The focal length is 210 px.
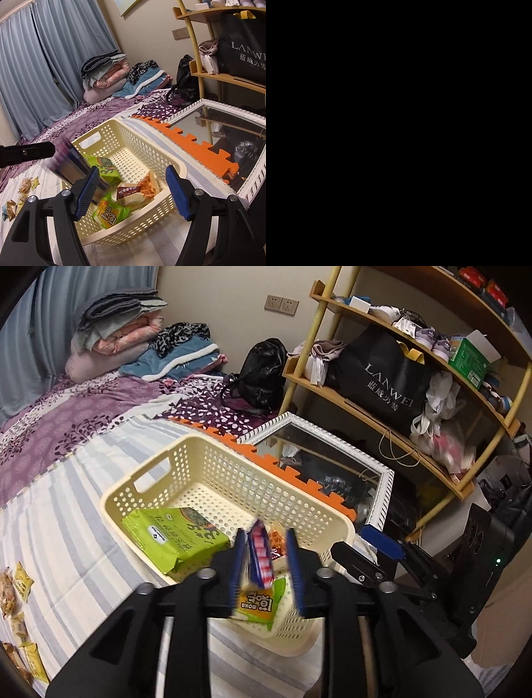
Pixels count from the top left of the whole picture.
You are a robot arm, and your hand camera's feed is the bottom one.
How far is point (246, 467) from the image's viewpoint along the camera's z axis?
29.5 cm

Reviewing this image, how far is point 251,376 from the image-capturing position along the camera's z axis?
2.537 feet

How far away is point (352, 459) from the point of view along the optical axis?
0.579 meters

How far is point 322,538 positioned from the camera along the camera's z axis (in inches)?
11.73

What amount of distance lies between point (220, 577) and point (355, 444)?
35.87 inches

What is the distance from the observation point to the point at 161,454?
26.8 centimetres

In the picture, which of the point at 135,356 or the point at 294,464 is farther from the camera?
the point at 135,356

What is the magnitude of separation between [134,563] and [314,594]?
0.284 meters

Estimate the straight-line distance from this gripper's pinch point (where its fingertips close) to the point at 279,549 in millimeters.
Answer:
169

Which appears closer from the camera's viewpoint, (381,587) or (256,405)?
(381,587)

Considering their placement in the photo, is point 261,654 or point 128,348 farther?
point 128,348

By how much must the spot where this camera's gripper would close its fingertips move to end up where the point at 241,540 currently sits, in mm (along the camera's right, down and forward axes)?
(-12, -5, -24)

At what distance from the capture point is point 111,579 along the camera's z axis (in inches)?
8.55

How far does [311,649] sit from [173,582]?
0.212 m

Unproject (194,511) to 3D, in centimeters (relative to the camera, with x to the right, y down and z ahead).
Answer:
(-10.5, 4.2, 29.3)

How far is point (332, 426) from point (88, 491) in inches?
38.84

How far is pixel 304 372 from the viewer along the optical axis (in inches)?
24.67

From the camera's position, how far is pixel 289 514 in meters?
0.303

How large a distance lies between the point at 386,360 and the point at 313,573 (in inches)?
24.43

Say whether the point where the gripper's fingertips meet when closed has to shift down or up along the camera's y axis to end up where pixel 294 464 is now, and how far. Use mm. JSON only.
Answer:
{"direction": "up", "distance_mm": 83}

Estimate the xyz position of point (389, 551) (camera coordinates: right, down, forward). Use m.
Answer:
(0.136, 0.074, 0.184)

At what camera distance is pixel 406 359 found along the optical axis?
371mm

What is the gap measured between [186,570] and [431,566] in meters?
0.258

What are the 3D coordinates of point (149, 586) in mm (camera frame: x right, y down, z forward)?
(-46, 41, 65)

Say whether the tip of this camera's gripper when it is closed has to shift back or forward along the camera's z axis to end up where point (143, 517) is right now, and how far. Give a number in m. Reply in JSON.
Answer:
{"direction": "forward", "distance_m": 0.062}

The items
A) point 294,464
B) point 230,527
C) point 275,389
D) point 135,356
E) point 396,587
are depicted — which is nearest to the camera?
point 396,587

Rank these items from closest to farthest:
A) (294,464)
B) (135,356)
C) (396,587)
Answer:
(396,587) → (294,464) → (135,356)
